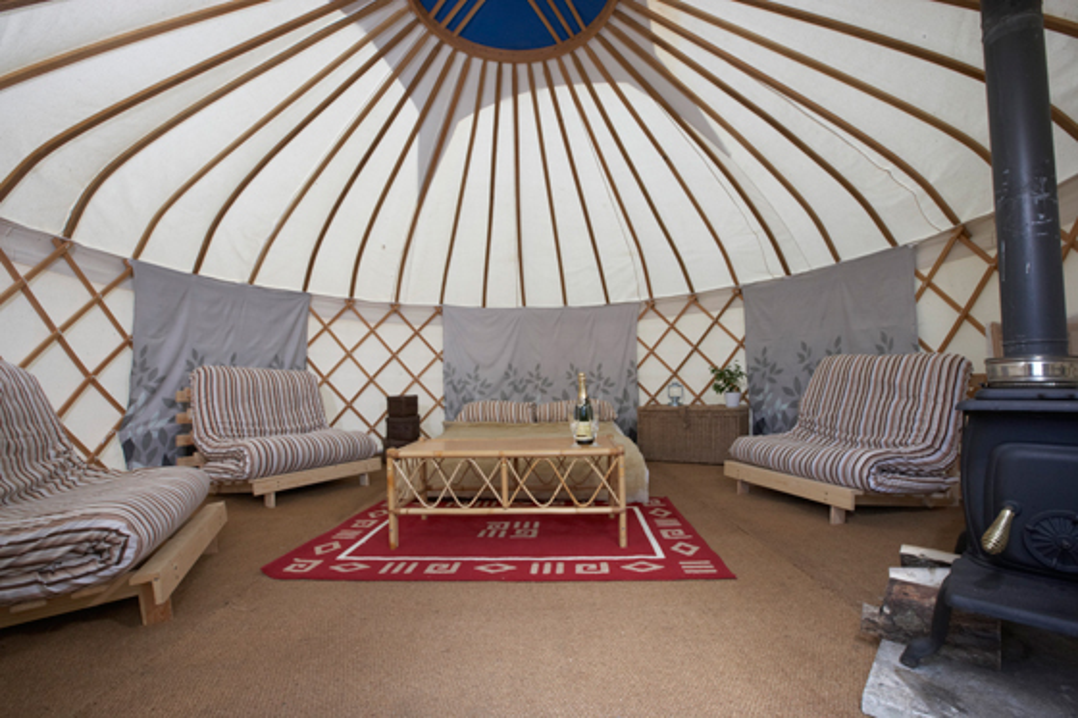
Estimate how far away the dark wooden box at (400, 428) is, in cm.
413.3
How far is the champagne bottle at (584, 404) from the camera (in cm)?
231.4
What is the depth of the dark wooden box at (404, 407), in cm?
418.0
